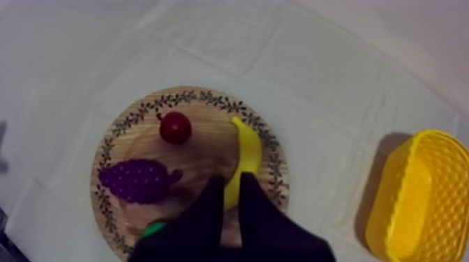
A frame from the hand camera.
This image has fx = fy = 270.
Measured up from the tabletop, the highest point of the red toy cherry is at 4.2 cm.
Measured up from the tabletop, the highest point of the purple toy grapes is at 4.7 cm.
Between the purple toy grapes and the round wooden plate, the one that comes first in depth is the purple toy grapes.
